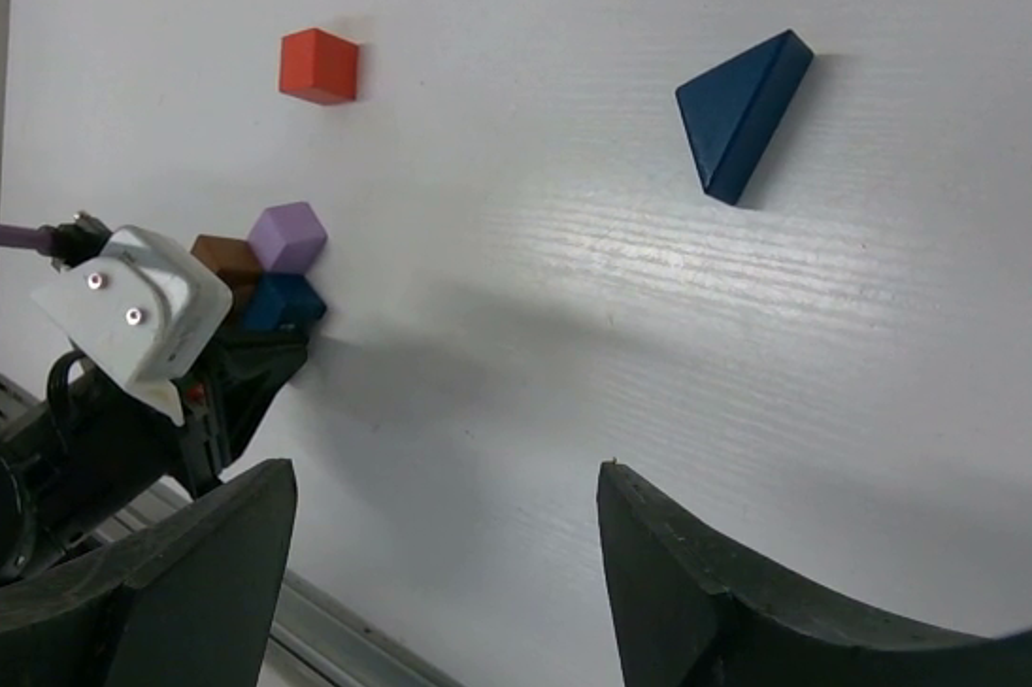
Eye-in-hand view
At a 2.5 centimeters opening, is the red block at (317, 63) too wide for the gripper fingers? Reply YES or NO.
YES
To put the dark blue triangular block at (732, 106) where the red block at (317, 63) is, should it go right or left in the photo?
left
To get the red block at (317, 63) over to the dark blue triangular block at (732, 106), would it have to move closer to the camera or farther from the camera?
closer
